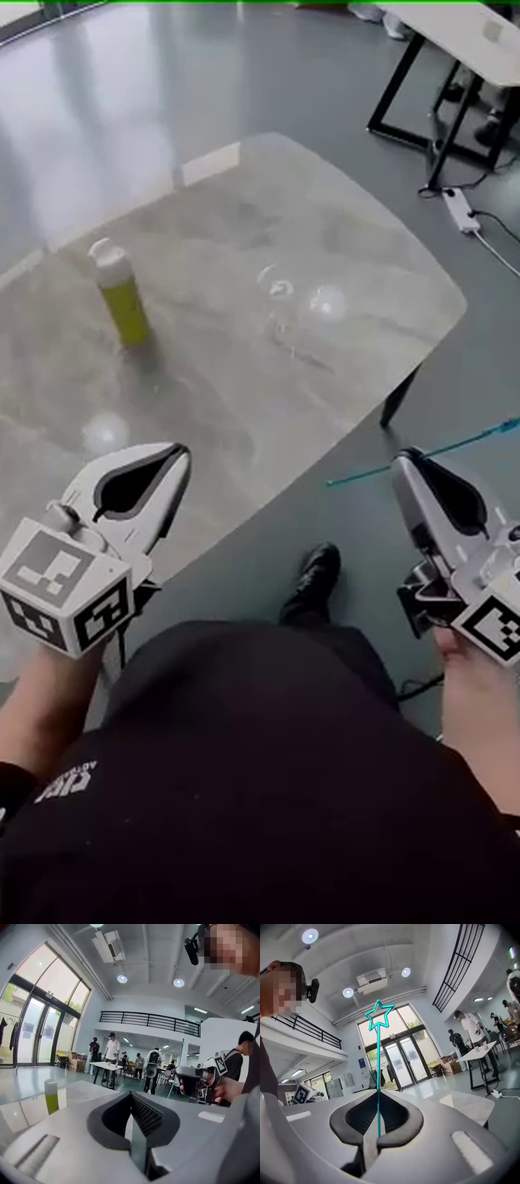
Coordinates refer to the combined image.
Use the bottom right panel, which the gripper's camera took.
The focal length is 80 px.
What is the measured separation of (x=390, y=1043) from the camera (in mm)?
3936

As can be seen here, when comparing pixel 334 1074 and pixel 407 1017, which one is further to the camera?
pixel 407 1017

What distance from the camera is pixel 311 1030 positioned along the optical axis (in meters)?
1.924

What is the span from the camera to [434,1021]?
374.8cm

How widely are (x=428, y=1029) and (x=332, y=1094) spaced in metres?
5.816

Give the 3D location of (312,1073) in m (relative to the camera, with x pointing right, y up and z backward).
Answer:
(-4.834, -1.310, -3.378)

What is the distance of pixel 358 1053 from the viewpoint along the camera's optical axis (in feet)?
11.849

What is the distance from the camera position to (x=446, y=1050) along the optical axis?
3.412 meters

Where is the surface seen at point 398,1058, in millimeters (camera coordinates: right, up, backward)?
(416, -213, -3798)

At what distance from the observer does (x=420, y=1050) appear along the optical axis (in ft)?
12.495

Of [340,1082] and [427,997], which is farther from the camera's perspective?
[427,997]

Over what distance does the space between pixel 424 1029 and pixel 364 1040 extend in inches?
133.40

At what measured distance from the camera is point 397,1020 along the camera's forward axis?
4226 mm

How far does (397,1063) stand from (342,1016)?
4386mm

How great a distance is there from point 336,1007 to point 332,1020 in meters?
0.964

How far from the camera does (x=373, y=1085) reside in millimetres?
3136
